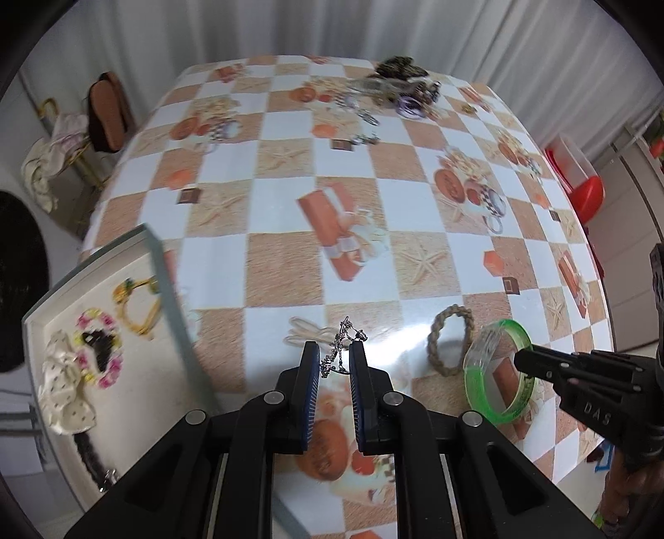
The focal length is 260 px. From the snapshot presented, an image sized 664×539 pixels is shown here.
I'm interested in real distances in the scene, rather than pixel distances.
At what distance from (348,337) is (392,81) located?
380 millimetres

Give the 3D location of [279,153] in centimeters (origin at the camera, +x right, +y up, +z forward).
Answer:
(-6.0, 14.1, 24.9)

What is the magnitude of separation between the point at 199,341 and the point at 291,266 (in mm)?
97

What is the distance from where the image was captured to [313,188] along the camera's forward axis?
237 mm

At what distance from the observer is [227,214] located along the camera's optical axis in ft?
0.708

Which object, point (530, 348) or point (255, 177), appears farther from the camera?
point (255, 177)

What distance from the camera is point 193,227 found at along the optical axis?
0.679 ft

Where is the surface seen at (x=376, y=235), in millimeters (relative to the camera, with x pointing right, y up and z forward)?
(38, 43, 227)

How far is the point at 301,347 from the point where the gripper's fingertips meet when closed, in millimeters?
62

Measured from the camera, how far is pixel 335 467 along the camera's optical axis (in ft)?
0.513

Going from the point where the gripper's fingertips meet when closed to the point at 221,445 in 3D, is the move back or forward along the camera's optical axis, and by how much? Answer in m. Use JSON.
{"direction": "back", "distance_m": 0.073}

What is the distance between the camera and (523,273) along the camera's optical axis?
0.237 metres

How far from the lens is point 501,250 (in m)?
0.243

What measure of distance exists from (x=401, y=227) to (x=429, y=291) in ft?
0.219

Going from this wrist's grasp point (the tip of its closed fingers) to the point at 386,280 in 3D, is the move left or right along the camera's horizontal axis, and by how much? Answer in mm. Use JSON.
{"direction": "right", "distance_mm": 44}

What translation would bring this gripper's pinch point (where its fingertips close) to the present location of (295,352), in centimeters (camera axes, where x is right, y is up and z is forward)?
(-2.9, -1.7, 5.3)

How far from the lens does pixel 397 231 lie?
0.231 meters

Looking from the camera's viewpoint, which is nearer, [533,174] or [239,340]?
[239,340]

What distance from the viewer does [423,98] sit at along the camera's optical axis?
313 mm

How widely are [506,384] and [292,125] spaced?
373 millimetres

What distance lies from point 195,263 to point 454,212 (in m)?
0.262

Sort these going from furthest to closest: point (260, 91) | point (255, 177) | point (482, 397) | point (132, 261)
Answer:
point (260, 91)
point (255, 177)
point (132, 261)
point (482, 397)

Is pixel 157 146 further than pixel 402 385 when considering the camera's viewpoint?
Yes

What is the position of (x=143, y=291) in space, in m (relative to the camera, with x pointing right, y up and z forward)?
(-0.164, -0.007, 0.175)

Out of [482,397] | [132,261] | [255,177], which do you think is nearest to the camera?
[482,397]

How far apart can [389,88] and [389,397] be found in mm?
398

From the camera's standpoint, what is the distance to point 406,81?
30.7 cm
